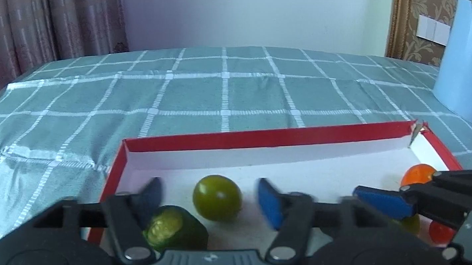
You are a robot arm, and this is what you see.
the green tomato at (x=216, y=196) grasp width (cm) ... 3.3
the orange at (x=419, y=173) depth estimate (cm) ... 15.2
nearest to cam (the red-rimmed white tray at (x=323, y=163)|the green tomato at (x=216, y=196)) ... green tomato
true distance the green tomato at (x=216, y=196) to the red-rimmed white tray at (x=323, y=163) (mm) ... 119
